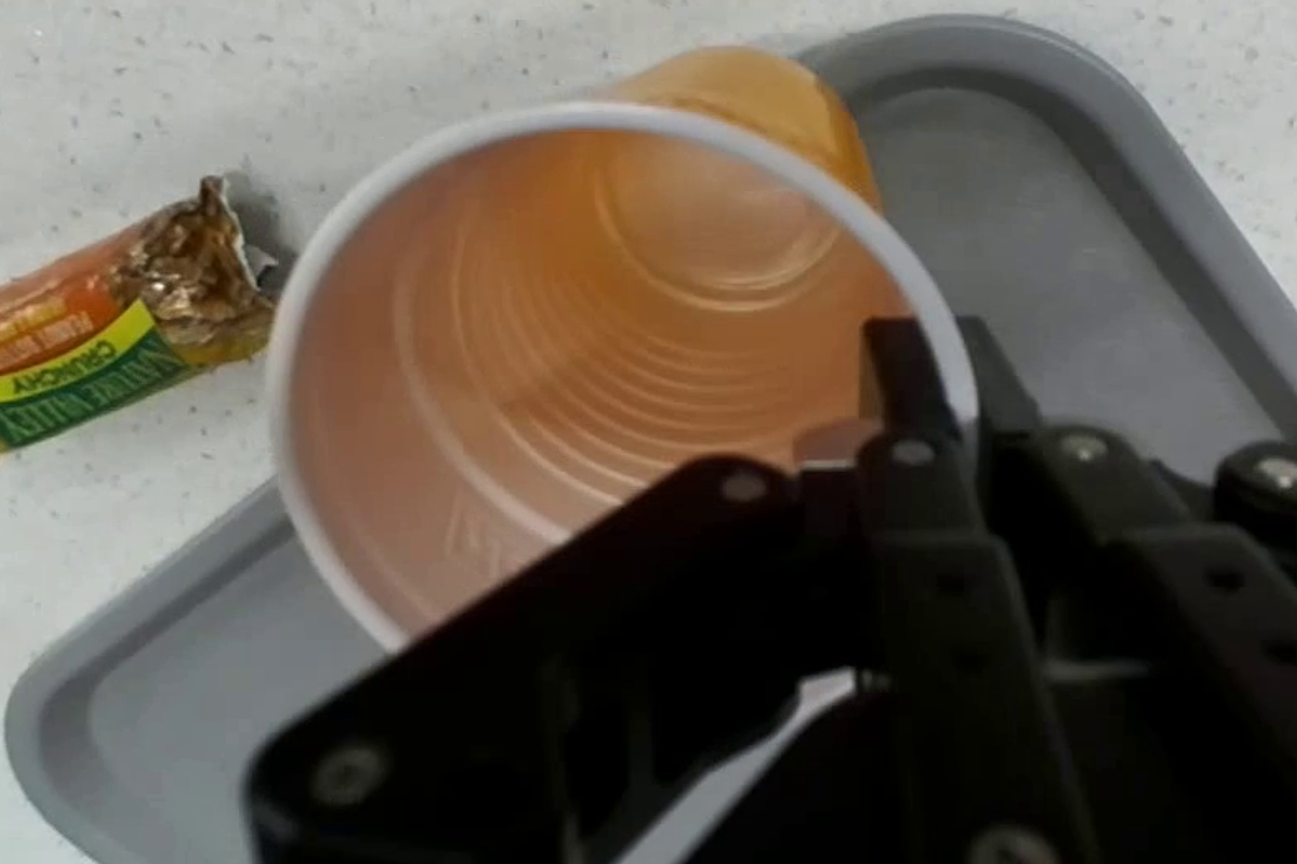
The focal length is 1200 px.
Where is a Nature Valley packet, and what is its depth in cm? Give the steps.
Position in the image: (147, 310)
Opposite edges: (41, 269), (111, 409)
Span in the image = √((111 - 41)² + (409 - 269)²) = 157 px
Actual span ≈ 4.1 cm
Distance = focal length · actual span / span in the image = 1200 · 4.1 / 157 = 31.3 cm
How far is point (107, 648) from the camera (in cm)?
37.1
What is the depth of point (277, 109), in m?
0.309
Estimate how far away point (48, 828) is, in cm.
43.3
